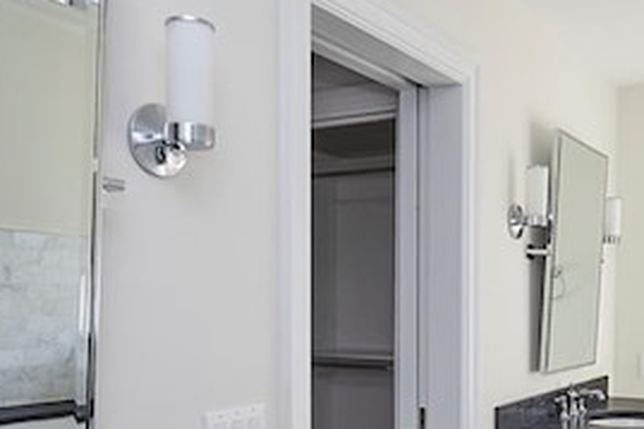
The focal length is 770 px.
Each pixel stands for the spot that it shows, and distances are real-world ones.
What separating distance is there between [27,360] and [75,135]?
1.15ft

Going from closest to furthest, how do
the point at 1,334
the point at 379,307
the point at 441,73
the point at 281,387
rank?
the point at 1,334 < the point at 281,387 < the point at 441,73 < the point at 379,307

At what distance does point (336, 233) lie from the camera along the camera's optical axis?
15.2 feet

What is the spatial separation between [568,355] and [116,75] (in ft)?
7.04

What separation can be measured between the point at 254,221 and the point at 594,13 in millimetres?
1840

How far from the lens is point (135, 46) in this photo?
1438 millimetres

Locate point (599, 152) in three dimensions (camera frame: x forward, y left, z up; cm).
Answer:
(328, -121, 27)

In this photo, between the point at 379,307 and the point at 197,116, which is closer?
the point at 197,116

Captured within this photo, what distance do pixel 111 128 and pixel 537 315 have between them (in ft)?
6.09

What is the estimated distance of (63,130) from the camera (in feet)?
4.24

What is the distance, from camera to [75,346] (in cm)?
127

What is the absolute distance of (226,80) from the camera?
1606 millimetres

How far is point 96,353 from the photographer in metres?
1.30

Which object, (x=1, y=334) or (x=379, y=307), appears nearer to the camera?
(x=1, y=334)

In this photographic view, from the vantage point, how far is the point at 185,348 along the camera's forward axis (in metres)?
1.46

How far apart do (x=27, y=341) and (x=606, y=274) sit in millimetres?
2881

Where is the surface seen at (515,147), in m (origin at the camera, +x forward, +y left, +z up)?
(2.71, -0.69, 0.23)

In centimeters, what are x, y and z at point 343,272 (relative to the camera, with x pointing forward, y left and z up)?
(459, -14, -35)

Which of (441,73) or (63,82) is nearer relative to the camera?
(63,82)

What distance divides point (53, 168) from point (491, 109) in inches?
64.2

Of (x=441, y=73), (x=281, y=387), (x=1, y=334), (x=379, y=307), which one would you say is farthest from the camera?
(x=379, y=307)

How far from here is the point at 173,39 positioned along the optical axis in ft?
4.54

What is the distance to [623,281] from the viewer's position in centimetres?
361
